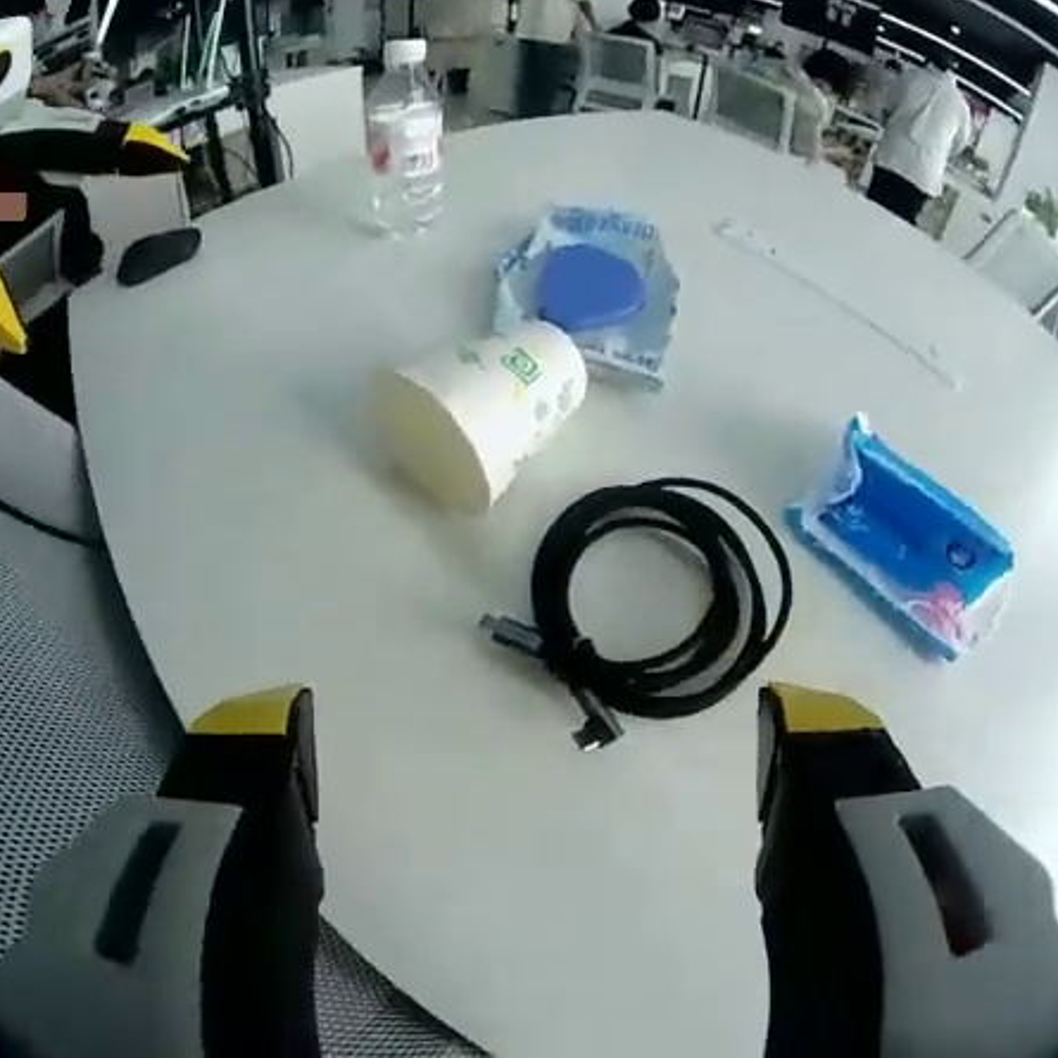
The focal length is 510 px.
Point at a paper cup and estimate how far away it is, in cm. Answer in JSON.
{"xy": [479, 412], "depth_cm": 19.3}
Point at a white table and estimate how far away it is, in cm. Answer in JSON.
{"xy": [909, 281], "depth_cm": 47.6}
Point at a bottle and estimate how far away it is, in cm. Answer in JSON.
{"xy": [407, 134], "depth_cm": 30.8}
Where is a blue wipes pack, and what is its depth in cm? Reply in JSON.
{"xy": [904, 540], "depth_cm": 21.8}
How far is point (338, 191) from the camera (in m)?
0.466
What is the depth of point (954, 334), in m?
0.413
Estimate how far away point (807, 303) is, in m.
0.386
